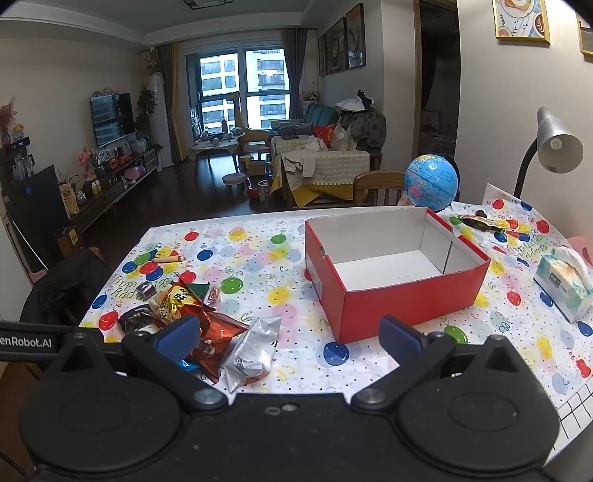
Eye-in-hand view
From this vantage point, how far off is the open red cardboard box at (393,293)?
0.35 m

Estimate the depth separation of pixel (252,40) relative to pixel (215,206).
1.01 m

What's the distance from my viewpoint to pixel (98,306)?
0.47 m

Distance of pixel (260,64) from the lens?
4.09 m

